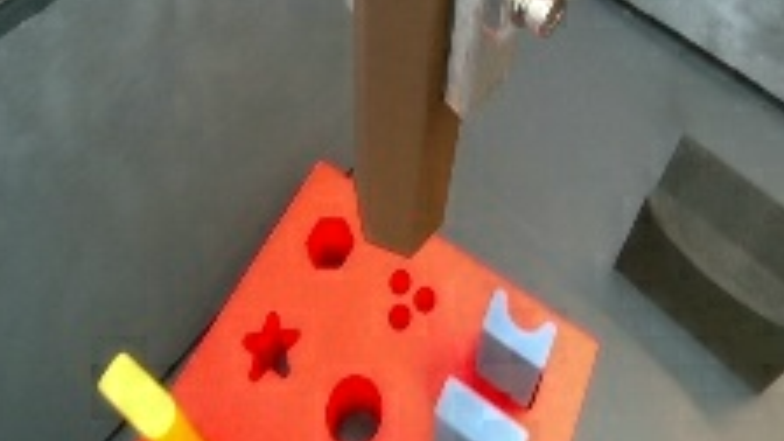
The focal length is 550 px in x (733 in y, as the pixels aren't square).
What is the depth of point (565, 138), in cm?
51.4
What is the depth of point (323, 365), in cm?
36.2
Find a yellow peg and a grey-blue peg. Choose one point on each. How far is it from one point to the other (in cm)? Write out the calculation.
Yellow peg: at (159, 428), depth: about 24.6 cm
Grey-blue peg: at (516, 344), depth: about 31.5 cm
Gap in the image plane: about 17.8 cm
Depth gap = 31.5 - 24.6 = 6.9 cm
Straight-line distance = sqrt(gap in the image plane^2 + depth gap^2) = sqrt(17.8^2 + 6.9^2) = 19.1 cm
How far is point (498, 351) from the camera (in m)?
0.323
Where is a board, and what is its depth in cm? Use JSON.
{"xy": [355, 376], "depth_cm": 36.0}
